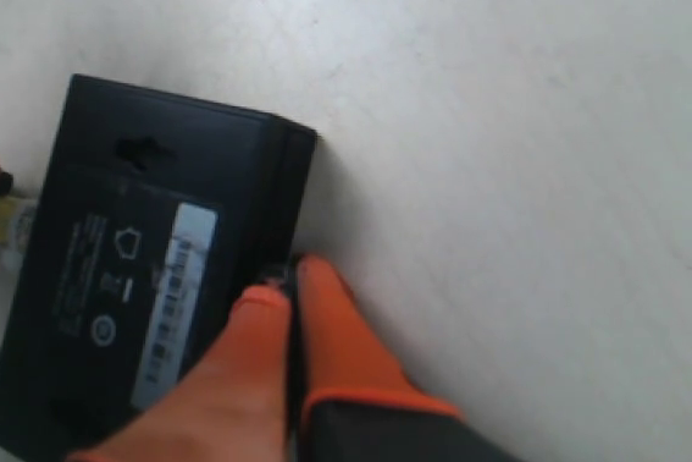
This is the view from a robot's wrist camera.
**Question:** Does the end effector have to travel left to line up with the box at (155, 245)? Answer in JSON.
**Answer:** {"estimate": true}

